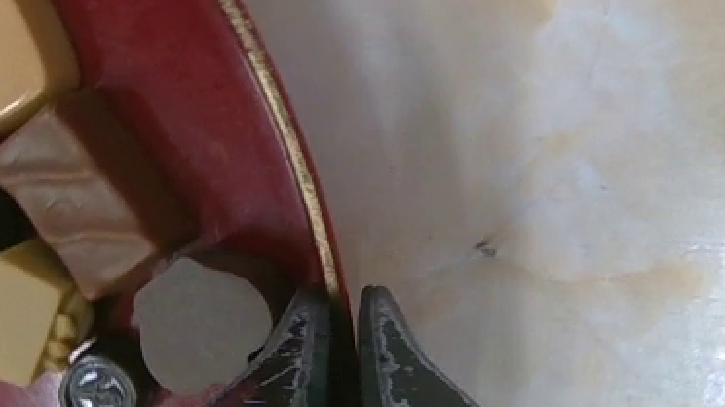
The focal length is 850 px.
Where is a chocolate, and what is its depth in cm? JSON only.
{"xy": [84, 182], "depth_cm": 14.6}
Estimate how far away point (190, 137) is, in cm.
15.3
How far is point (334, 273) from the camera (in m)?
0.14
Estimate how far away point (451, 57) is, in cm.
15.0
